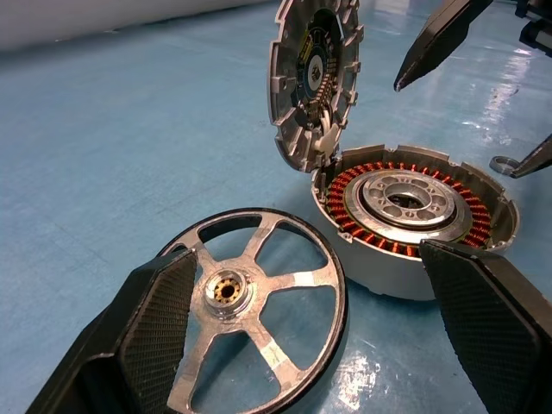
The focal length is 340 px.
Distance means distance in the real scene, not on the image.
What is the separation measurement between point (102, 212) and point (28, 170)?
0.083 meters

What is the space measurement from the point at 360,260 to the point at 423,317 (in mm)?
44

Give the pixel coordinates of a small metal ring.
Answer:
(504,165)

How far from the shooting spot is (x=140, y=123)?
0.288 m

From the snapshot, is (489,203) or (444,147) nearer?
(489,203)

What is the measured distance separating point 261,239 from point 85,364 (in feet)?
0.276

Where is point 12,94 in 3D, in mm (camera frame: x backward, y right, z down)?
(-331, -270, -123)

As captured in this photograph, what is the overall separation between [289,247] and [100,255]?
101mm

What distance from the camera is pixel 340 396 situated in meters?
0.129

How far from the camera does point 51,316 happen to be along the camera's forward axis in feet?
0.496

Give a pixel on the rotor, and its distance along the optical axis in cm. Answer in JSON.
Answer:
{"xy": [254, 303], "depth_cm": 11.8}

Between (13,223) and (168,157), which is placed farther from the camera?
(168,157)

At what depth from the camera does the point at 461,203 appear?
16.6cm

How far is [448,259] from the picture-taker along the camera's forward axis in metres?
0.089

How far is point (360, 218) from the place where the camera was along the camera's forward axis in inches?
6.22

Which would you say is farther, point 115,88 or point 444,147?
point 115,88

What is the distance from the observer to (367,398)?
129 mm

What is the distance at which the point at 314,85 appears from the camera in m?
0.162

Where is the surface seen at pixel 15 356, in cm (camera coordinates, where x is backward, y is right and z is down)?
(-13.7, -10.9, 5.7)
